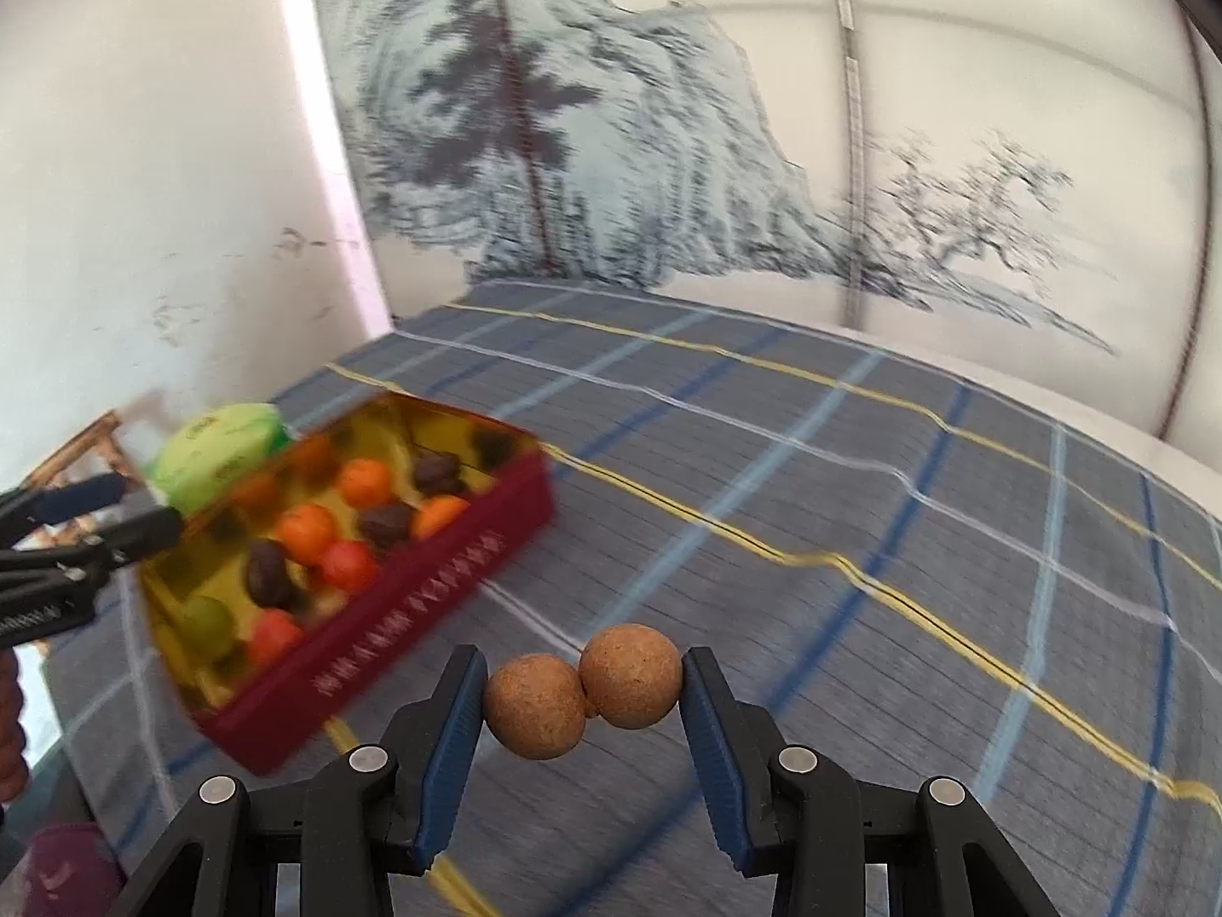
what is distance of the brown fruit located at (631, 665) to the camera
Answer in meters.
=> 0.110m
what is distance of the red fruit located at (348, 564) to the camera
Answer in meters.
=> 0.271m
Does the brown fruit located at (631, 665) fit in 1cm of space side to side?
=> no
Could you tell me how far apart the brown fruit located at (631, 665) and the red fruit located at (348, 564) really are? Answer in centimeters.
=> 21.3cm
